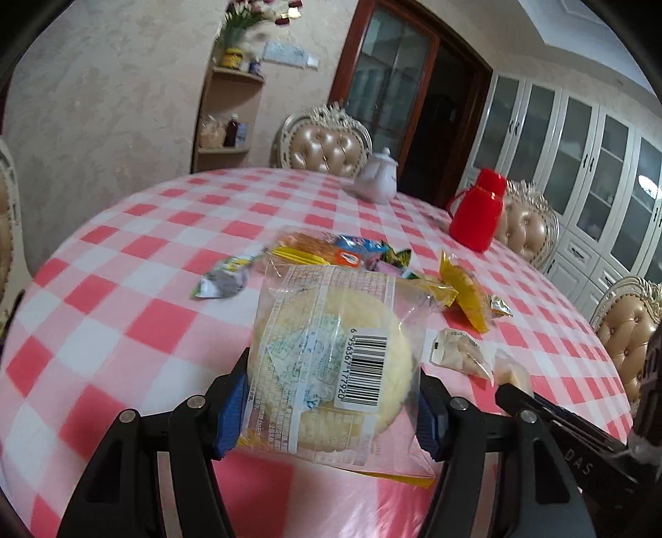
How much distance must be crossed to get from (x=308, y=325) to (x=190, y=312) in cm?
16.6

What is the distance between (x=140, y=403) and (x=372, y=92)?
195.1 cm

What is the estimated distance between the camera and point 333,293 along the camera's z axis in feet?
0.346

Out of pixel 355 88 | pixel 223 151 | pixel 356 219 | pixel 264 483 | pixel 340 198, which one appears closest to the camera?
pixel 264 483

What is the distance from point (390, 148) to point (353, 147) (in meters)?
0.610

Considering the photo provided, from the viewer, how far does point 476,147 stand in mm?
1766

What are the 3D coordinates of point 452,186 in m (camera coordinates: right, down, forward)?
(1.180, -0.916, 2.077)

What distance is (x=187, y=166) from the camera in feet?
2.636

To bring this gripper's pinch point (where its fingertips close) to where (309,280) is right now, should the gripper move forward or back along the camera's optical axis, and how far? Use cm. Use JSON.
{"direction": "back", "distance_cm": 2.0}

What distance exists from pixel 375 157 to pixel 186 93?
72.8cm

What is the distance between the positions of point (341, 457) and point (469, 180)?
2450mm

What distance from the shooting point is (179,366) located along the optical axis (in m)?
0.165

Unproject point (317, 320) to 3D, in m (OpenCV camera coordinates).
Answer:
(-0.004, 0.014, 0.098)

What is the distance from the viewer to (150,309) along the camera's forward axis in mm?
201

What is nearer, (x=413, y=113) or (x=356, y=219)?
(x=356, y=219)

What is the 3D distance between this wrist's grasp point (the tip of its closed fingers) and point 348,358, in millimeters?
42

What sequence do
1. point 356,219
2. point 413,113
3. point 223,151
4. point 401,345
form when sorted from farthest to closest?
1. point 413,113
2. point 223,151
3. point 356,219
4. point 401,345

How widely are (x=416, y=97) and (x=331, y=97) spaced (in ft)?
2.564

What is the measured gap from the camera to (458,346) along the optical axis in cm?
24.1

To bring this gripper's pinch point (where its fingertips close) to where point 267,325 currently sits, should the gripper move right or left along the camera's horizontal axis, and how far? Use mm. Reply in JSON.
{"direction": "left", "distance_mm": 24}

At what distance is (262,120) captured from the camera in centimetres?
111.5

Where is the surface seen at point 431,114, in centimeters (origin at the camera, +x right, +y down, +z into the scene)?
(110.3, -178.5, 208.2)

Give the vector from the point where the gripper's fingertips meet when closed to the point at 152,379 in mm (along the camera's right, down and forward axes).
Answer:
(-129, 36, 17)

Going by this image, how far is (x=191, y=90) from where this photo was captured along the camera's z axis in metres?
0.629

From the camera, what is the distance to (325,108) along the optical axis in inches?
46.93

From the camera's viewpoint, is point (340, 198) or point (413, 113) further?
point (413, 113)
